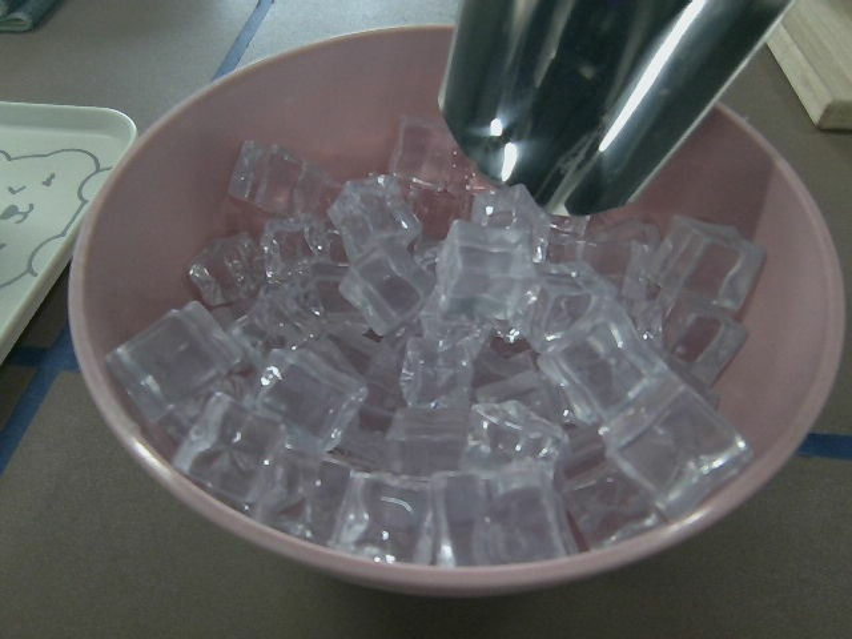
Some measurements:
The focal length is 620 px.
> If the two vertical halves of the frame changed places, would the ice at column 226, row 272 be found to the left of the centre line?
no
> The ice should sit in the middle of the final image. Trimming is not allowed, only adding canvas: which side, left or right?
left
